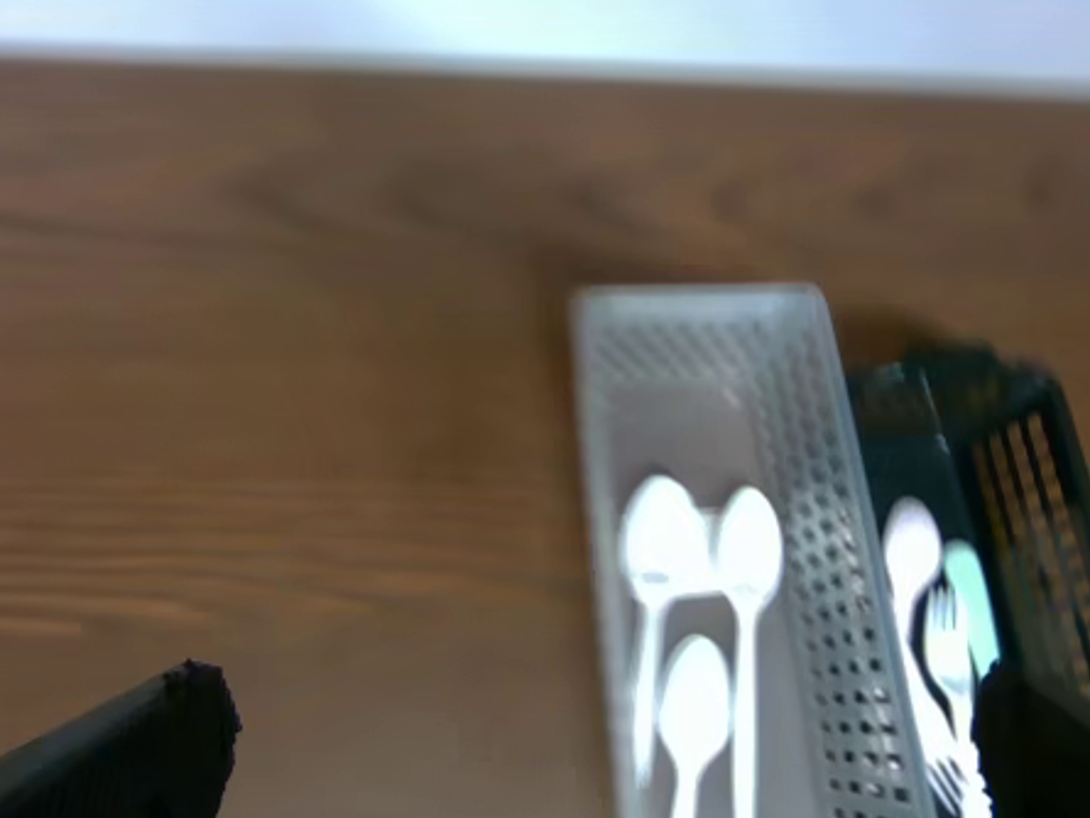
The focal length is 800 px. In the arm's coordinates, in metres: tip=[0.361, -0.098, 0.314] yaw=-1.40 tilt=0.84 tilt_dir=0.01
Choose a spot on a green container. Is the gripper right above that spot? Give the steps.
Green container: pixel (1044, 515)
Going straight down, the gripper lands at: (481, 730)
Gap right in the image ≈ 0.285 m
Gap up in the image ≈ 0.106 m
Image right, in the arm's axes = (cos(yaw), sin(yaw)) = (cos(-1.40), sin(-1.40)) = (0.170, -0.985)
Image up, in the arm's axes = (-sin(yaw), cos(yaw)) = (0.985, 0.170)
Move = gap right × image right + gap up × image up = 0.285 × (0.170, -0.985) + 0.106 × (0.985, 0.170) = (0.153, -0.263) m
Target = tip + move = (0.361, -0.098) + (0.153, -0.263) = (0.514, -0.361) m
Distance to move = √(0.153² + (-0.263)²) = 0.304 m
Lined up (within 0.02 m)? 0.304 ≥ 0.02, so no
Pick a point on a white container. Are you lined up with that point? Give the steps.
White container: pixel (816, 549)
Going straight down, the gripper lands at: (481, 730)
Gap right in the image ≈ 0.161 m
Gap up in the image ≈ 0.086 m
Image right, in the arm's axes = (cos(yaw), sin(yaw)) = (cos(-1.40), sin(-1.40)) = (0.170, -0.985)
Image up, in the arm's axes = (-sin(yaw), cos(yaw)) = (0.985, 0.170)
Move = gap right × image right + gap up × image up = 0.161 × (0.170, -0.985) + 0.086 × (0.985, 0.170) = (0.112, -0.144) m
Target = tip + move = (0.361, -0.098) + (0.112, -0.144) = (0.473, -0.242) m
Distance to move = √(0.112² + (-0.144)²) = 0.182 m
Lined up (within 0.02 m)? 0.182 ≥ 0.02, so no
